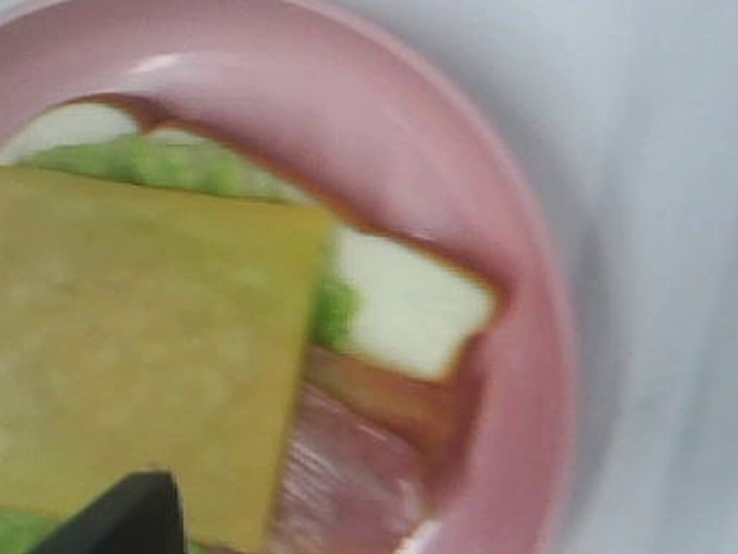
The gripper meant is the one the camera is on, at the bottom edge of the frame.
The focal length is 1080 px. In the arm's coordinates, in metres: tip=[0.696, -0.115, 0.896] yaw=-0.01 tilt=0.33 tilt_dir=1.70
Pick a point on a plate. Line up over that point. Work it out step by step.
Plate: at (301, 78)
Spot straight below the gripper: (508, 358)
Error right in the picture ≈ -0.054 m
Error up in the picture ≈ 0.069 m
Picture right, in the arm's axes = (cos(yaw), sin(yaw)) = (cos(-0.01), sin(-0.01)) = (1.000, -0.010)
Picture up, in the arm's axes = (-sin(yaw), cos(yaw)) = (0.010, 1.000)
Move = error right × picture right + error up × picture up = -0.054 × (1.000, -0.010) + 0.069 × (0.010, 1.000) = (-0.053, 0.070) m
Goal = tip + move = (0.696, -0.115) + (-0.053, 0.070) = (0.643, -0.045) m
Distance to move = √((-0.053)² + 0.070²) = 0.088 m
Lined up before the move (within 0.02 m)? 0.088 ≥ 0.02, so no
